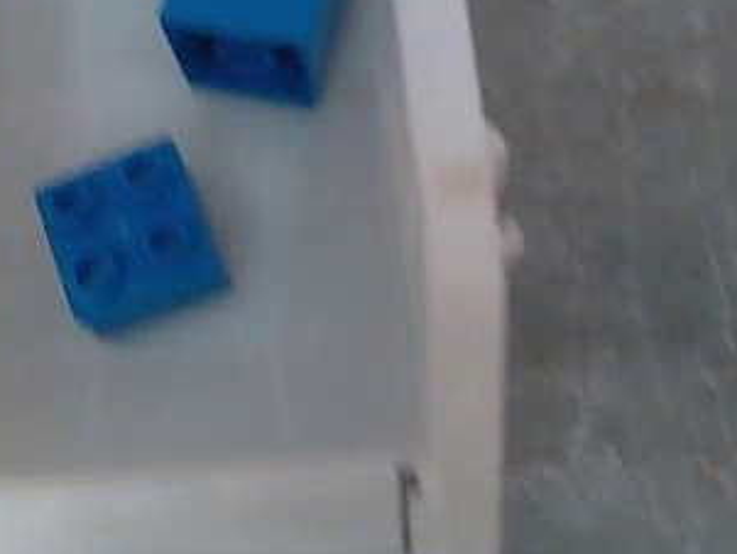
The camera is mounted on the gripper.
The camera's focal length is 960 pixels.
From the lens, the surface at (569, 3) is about 22.8 cm away.
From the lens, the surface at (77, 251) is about 19.3 cm away.
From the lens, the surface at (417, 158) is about 13.7 cm away.
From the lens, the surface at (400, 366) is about 20.5 cm away.
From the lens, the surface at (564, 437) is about 20.2 cm away.
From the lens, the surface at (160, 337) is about 21.0 cm away.
